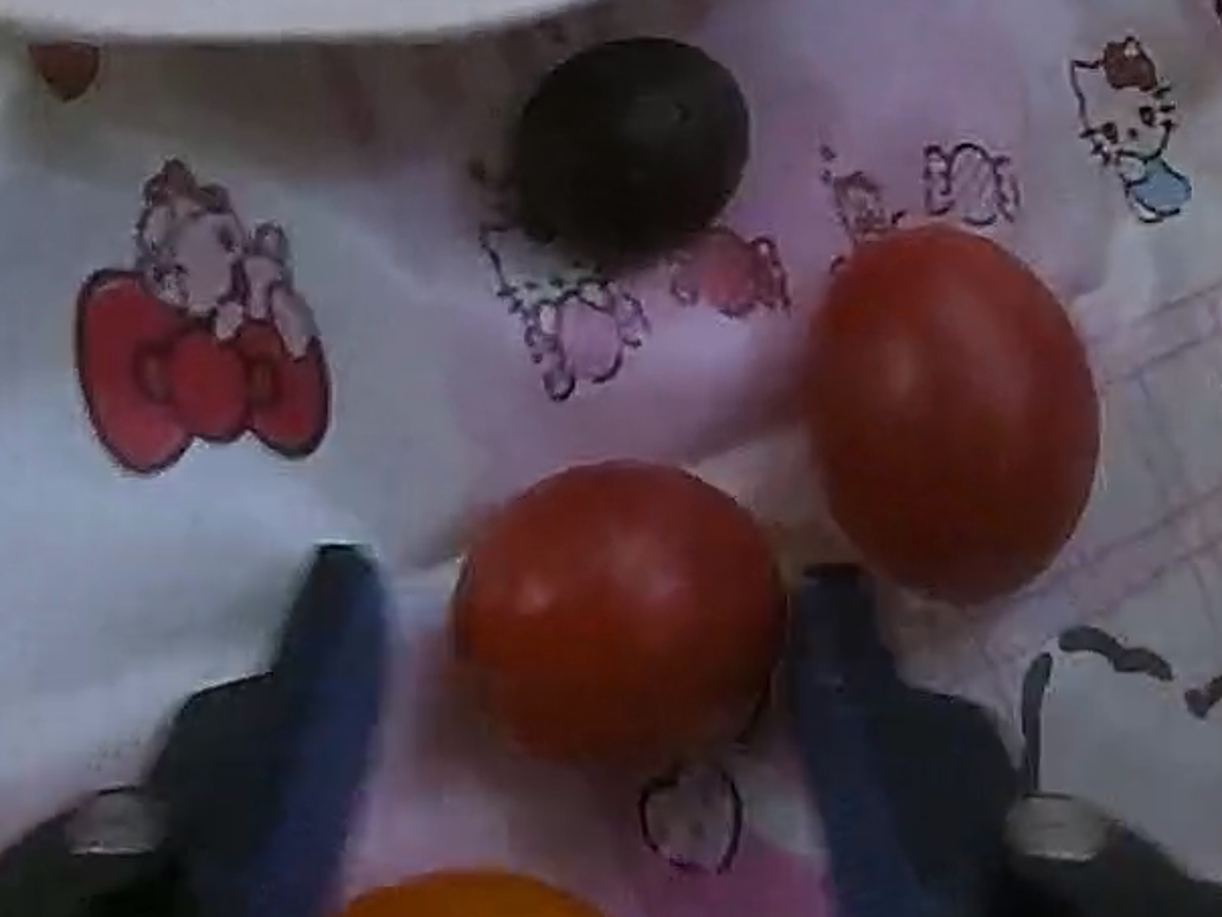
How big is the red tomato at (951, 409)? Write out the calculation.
Actual size ~ 4.0 cm
Endpoints: (904, 229), (1001, 595)
Apparent size = sqrt((1001 - 904)**2 + (595 - 229)**2) = 379 px
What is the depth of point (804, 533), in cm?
13.1
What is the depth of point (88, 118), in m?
0.12
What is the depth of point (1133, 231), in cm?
14.4
